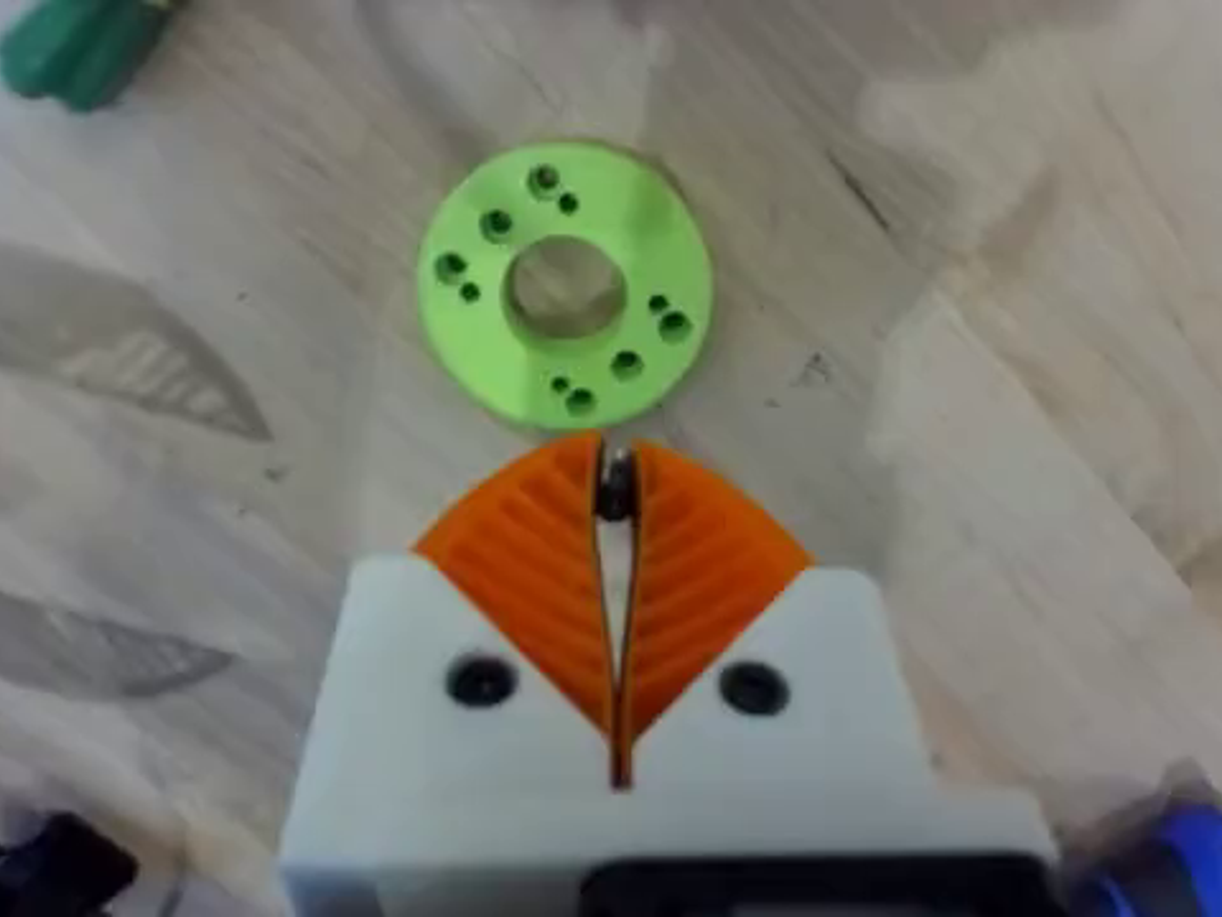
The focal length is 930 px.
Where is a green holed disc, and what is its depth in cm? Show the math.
Position in the image: (556, 189)
Edges: (418, 285), (711, 285)
Size in pixels = 711 - 418 = 293 px
True size ≈ 8.8 cm
Distance = focal length × true size / size in pixels = 930 × 8.8 / 293 = 27.9 cm
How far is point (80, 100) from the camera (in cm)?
25.8
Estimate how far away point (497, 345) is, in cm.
28.9
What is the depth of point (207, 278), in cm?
29.9
